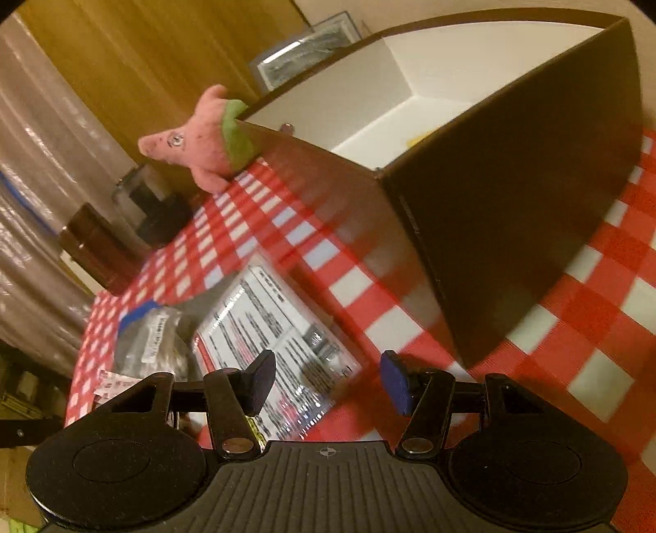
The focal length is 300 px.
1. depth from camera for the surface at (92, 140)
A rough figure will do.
about 101 centimetres
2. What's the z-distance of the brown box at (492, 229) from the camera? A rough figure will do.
about 8 centimetres
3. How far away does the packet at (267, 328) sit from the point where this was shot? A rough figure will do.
about 20 centimetres
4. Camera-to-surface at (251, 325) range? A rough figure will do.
about 21 centimetres
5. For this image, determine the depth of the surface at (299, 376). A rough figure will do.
about 18 centimetres
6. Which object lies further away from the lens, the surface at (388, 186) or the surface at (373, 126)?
the surface at (373, 126)
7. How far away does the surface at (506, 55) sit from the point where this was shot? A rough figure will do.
about 19 centimetres
